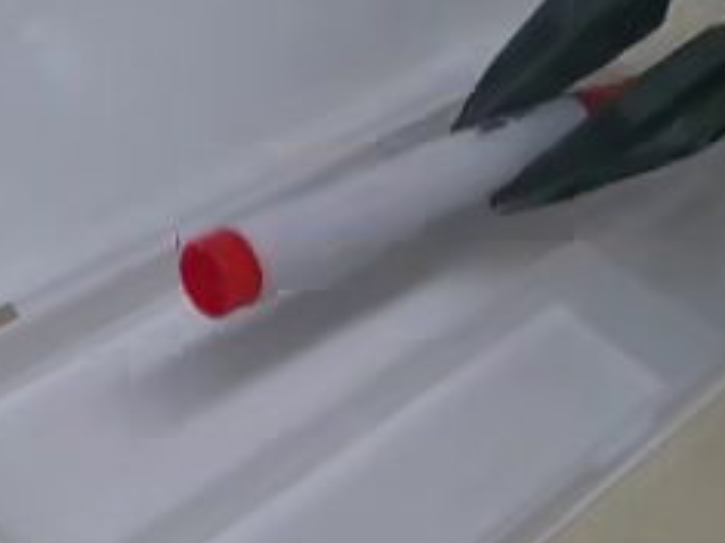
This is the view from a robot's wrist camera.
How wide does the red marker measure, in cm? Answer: 1.5
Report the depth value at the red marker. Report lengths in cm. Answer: 21.6
